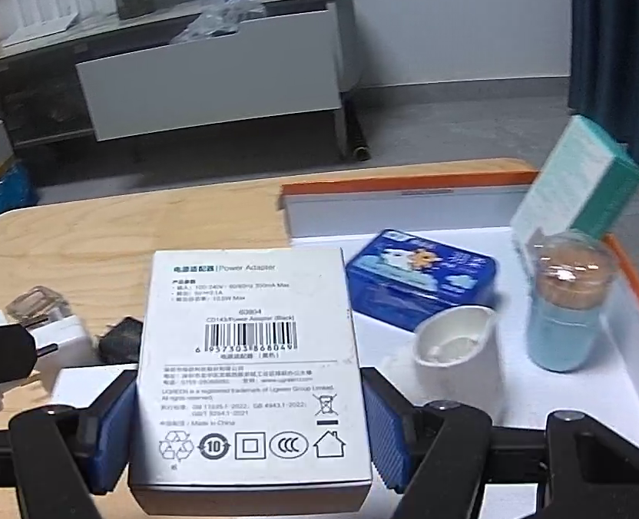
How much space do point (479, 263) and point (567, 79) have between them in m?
1.612

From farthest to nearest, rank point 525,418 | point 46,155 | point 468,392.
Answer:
point 46,155 > point 525,418 > point 468,392

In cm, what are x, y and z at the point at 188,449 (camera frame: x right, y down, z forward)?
(-2.8, 4.2, 11.8)

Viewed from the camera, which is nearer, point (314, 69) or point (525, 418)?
point (525, 418)

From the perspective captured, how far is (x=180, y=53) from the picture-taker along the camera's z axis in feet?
3.842

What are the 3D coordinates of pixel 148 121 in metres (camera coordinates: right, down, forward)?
(-0.392, -0.320, 1.257)

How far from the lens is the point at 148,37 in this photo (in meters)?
1.249

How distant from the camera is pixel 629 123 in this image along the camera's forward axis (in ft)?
4.221

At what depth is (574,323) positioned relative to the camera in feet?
0.935

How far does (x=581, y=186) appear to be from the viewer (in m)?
0.332

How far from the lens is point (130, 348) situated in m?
0.336

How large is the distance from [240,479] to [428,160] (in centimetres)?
135.7

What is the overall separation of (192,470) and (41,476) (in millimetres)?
49

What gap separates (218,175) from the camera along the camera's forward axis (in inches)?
57.36

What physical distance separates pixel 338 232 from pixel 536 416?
0.217 m

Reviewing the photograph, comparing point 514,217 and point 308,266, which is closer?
point 308,266

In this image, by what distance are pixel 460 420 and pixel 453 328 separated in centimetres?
19.4

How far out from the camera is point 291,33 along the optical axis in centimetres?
115.9

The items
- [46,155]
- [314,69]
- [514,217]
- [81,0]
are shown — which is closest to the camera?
[514,217]

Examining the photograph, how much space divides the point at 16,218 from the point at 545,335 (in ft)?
1.731

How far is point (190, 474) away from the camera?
0.375 feet

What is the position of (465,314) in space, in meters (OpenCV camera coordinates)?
(0.074, 0.028, 0.282)
